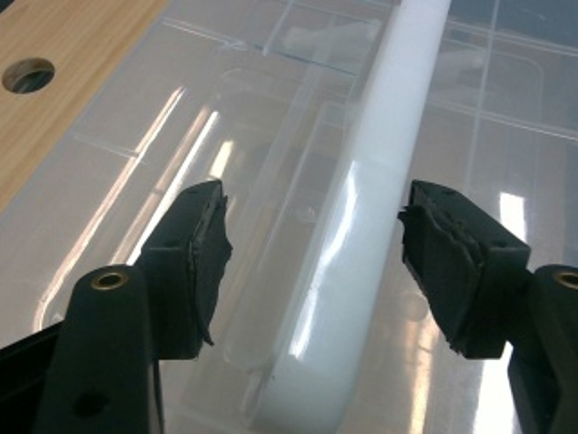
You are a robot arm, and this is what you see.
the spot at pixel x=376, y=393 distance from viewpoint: 0.262 meters.
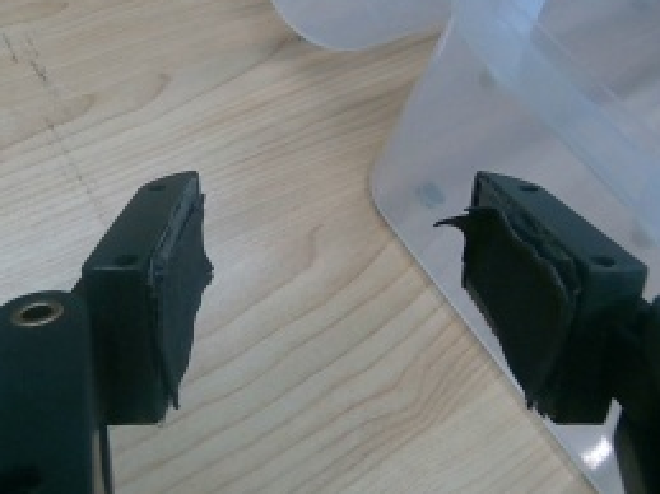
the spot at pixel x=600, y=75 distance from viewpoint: 0.324 meters.
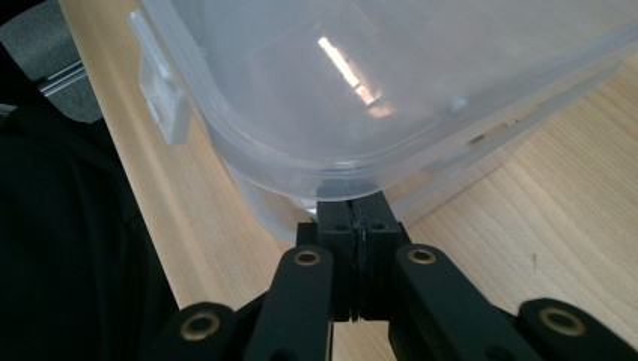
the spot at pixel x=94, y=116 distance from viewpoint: 1.140 meters.
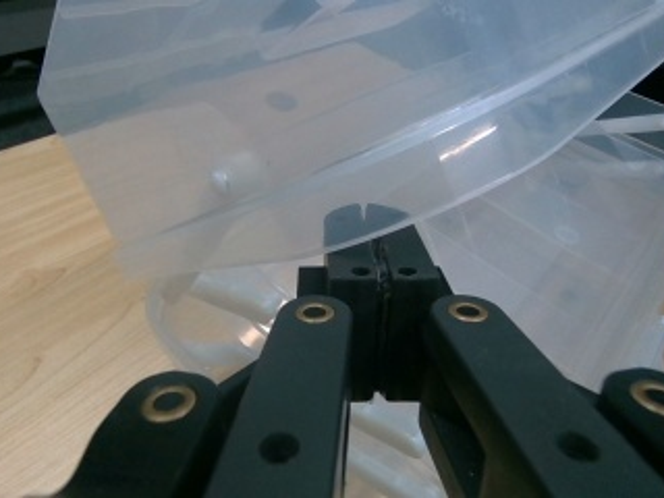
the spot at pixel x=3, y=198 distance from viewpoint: 0.381 meters.
